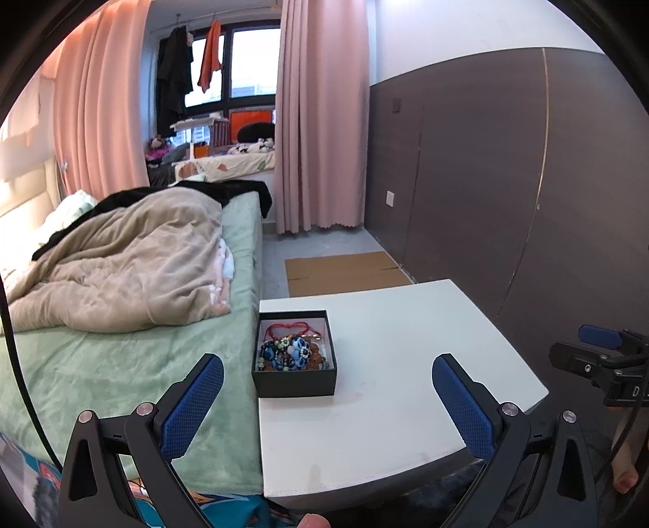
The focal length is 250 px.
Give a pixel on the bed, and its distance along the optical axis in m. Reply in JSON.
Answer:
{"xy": [121, 365], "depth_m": 0.311}

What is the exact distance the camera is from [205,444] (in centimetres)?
23.7

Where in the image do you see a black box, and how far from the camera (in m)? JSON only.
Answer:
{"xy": [294, 379], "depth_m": 0.288}

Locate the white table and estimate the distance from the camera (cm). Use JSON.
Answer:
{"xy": [389, 398], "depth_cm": 31.0}

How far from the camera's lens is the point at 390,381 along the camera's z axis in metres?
0.34

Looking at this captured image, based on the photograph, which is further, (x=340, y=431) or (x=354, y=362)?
(x=354, y=362)

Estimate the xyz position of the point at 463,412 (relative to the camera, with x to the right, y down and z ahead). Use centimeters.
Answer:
(5.1, 4.8, 7.4)

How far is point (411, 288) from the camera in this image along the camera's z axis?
1.753 ft

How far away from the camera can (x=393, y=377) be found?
341 mm

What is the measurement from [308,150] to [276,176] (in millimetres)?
283

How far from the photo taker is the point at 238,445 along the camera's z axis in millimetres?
247

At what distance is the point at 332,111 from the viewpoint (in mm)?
1437

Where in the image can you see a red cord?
(290, 325)

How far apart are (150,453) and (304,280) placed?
4.419 feet

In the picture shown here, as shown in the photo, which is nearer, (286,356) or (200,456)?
(200,456)

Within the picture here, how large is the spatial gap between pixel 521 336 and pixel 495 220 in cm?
41.7

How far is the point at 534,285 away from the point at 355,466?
29.34 inches

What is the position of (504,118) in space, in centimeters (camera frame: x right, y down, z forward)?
(60.8, -55.9, 54.9)

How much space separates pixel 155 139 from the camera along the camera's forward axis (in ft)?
5.85

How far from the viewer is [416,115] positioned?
41.02 inches

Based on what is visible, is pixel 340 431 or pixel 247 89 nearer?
pixel 340 431
